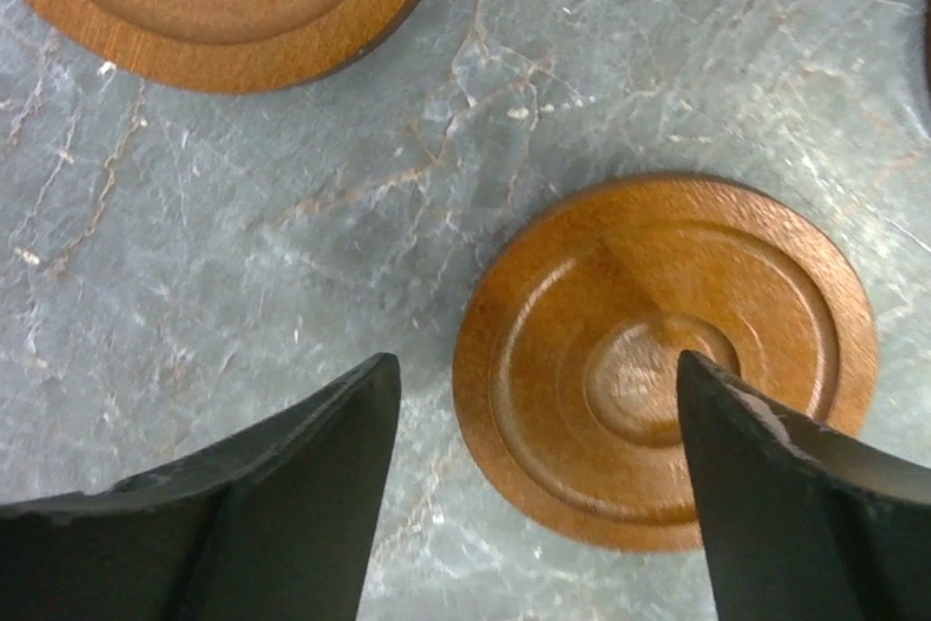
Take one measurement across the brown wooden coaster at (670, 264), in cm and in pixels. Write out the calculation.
Physical span ≈ 10.8 cm
Edge pixels: (487, 476), (823, 235)
Span in the image = √((823 - 487)² + (476 - 235)²) = 413 px
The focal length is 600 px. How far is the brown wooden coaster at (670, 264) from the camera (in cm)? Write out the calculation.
Distance = focal length × physical span / span in the image = 600 × 10.8 / 413 = 15.7 cm
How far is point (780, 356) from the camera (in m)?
0.15
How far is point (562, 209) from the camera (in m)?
0.14
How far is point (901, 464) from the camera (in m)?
0.08
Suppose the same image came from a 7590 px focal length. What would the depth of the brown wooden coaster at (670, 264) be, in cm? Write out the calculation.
Distance = focal length × physical span / span in the image = 7590 × 10.8 / 413 = 198.5 cm
